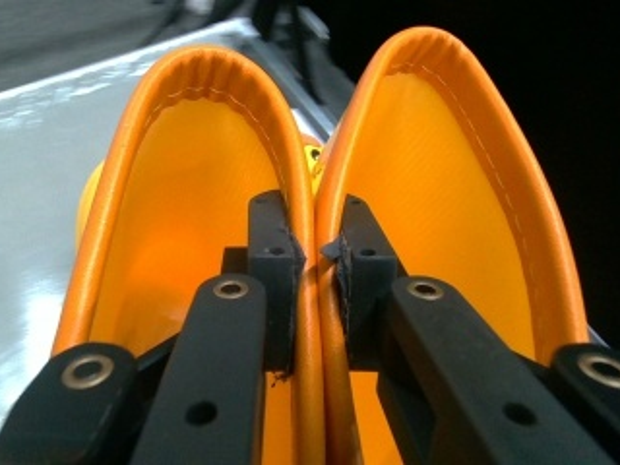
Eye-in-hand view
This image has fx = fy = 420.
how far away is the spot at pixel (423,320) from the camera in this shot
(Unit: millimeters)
70mm.
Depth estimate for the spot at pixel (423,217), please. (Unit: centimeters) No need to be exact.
20cm.
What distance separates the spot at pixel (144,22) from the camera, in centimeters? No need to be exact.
145cm.
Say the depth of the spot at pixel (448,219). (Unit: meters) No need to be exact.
0.20m.
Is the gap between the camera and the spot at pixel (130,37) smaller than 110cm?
No.
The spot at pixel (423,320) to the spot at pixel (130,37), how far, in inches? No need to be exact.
64in.
